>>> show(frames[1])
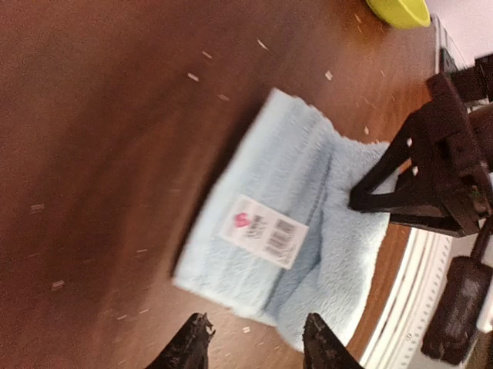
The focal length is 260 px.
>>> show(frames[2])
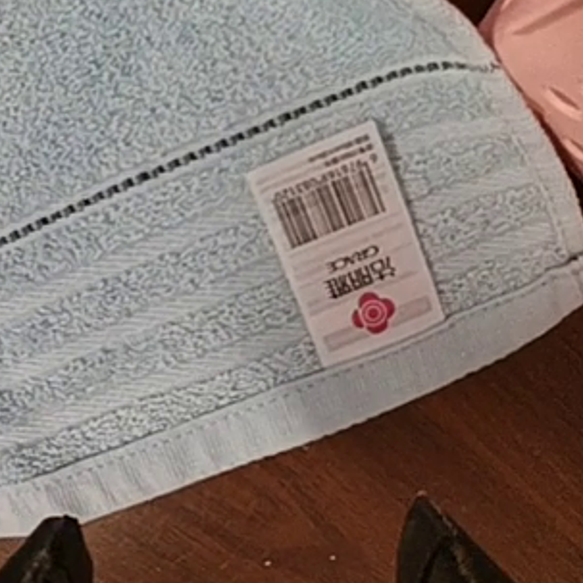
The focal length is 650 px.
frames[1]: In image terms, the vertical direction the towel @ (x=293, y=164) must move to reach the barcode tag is down.
